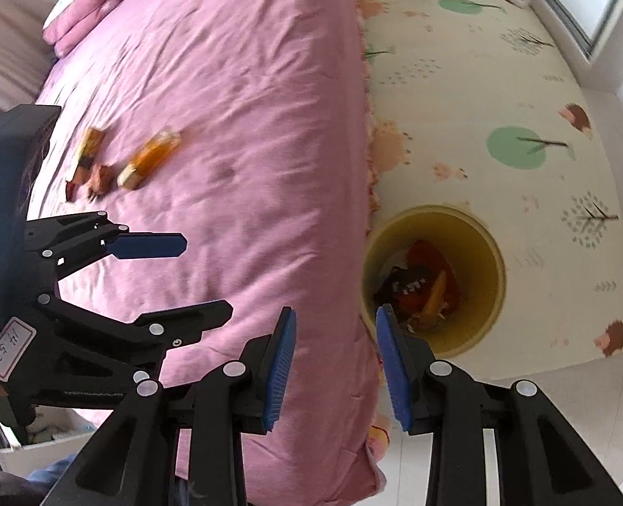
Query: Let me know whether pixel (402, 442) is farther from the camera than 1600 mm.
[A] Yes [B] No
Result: B
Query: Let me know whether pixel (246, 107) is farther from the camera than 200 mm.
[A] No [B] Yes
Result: B
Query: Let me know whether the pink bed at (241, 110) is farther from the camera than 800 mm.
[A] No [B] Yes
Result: A
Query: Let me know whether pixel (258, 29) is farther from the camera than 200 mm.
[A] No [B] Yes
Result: B
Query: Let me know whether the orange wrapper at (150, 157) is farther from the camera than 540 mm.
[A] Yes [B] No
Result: B
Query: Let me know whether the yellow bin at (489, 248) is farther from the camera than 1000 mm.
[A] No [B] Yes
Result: A
